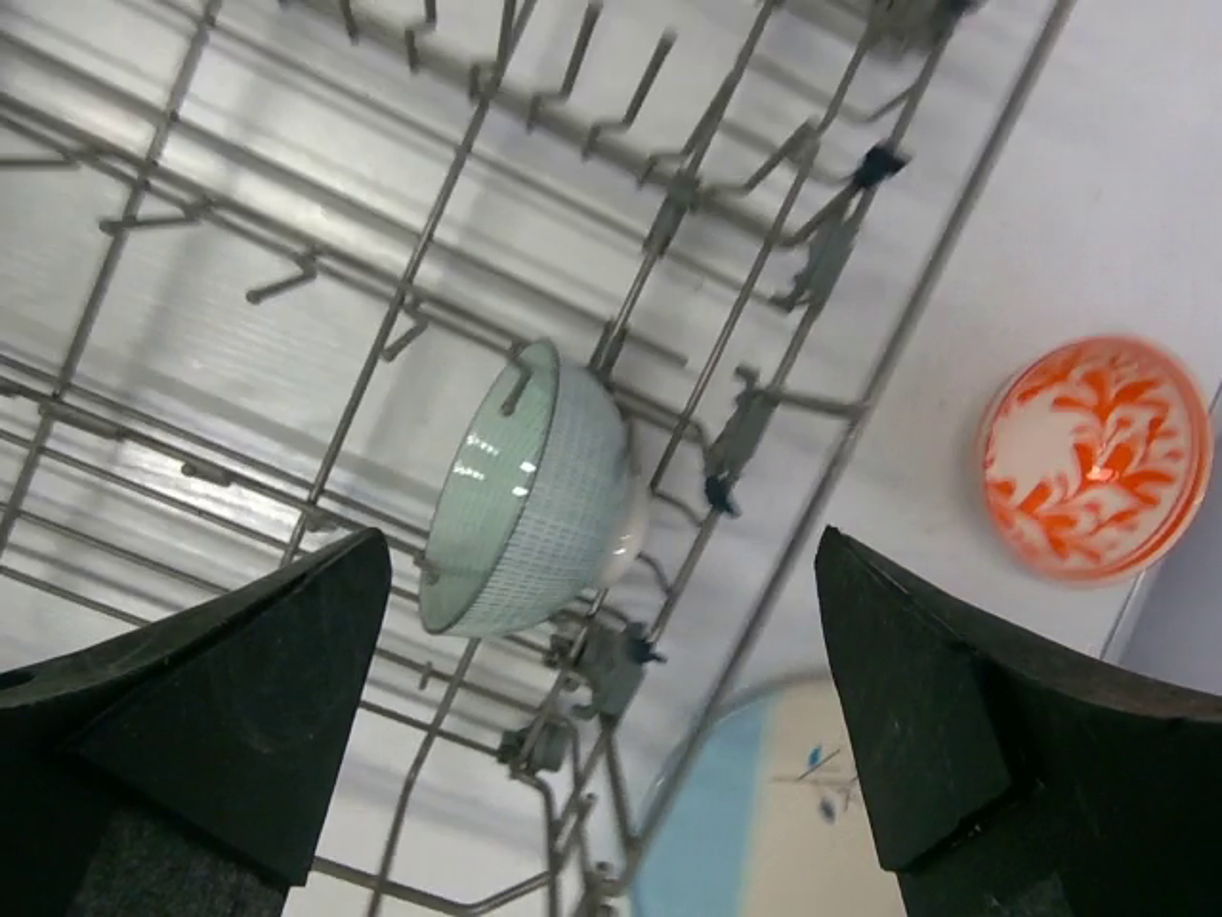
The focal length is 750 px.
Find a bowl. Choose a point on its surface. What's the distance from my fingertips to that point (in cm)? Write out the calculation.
Where the fingertips would meet: at (598, 547), depth ≈ 14.9 cm
Bowl: at (1096, 440), depth ≈ 37.7 cm
Ahead = object depth - fingertip depth = 37.7 - 14.9 = 22.8 cm
Right of the fingertips ≈ 24.4 cm
Down from the fingertips ≈ -2.5 cm
Total distance = √(ahead² + right² + down²) = √(22.8² + 24.4² + (-2.5)²) = 33.5 cm
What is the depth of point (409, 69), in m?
0.328
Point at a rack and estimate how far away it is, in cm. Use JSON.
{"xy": [680, 172], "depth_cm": 32.0}
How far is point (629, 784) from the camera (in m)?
0.391
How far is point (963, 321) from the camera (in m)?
0.380
